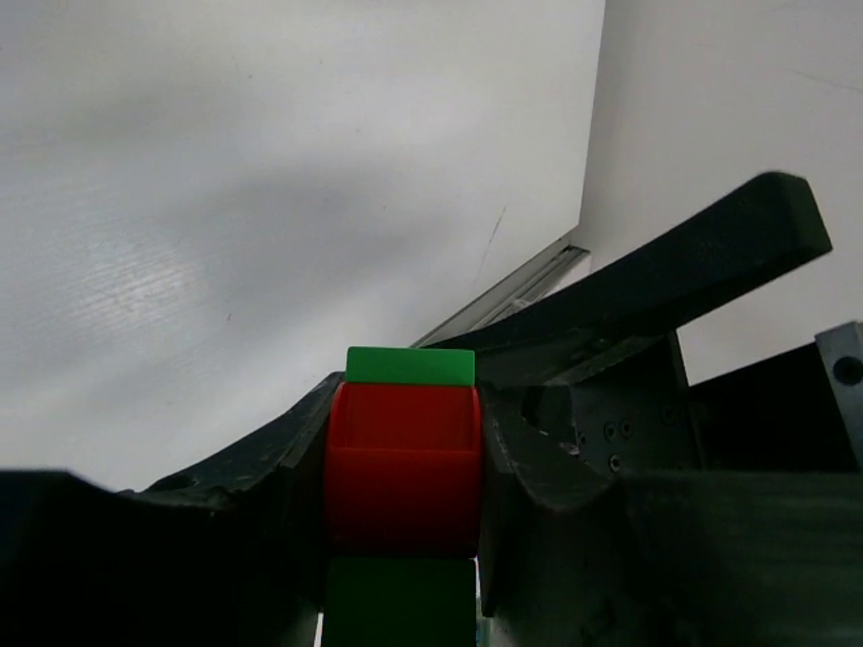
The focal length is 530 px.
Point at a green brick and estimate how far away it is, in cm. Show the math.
Location: (384, 603)
Opposite edges: (325, 602), (475, 602)
Apparent size = 475 - 325 = 150 px
True size ≈ 3.1 cm
Depth = focal length × true size / apparent size = 530 × 3.1 / 150 = 11.0 cm
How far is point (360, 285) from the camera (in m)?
0.404
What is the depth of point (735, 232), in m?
0.116
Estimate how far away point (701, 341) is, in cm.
75.4
